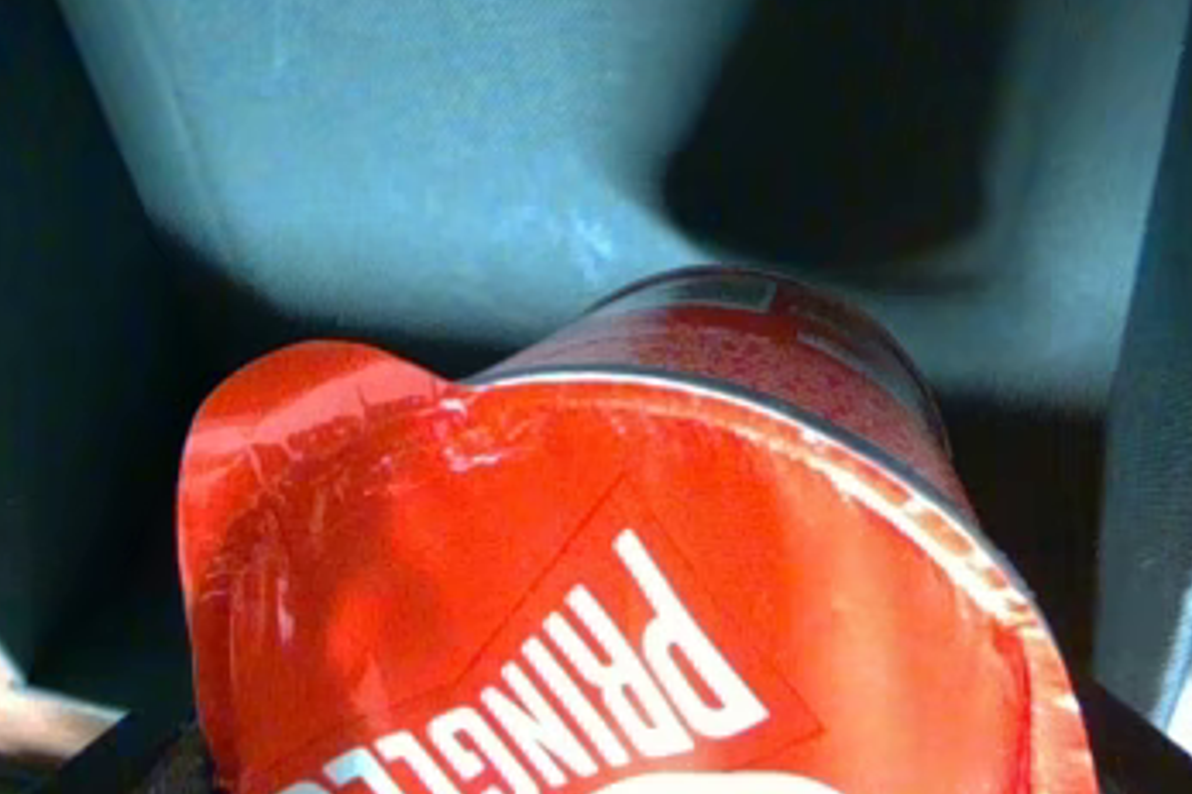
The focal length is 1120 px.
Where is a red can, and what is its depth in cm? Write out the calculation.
Position in the image: (637, 696)
Edges: (192, 619), (1030, 603)
Apparent size = √((1030 − 192)² + (619 − 603)²) = 838 px
Actual size ≈ 5.8 cm
Depth = focal length × actual size / apparent size = 1120 × 5.8 / 838 = 7.8 cm
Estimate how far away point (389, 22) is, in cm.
18.9
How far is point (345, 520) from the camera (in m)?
0.078
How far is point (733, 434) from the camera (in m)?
0.074
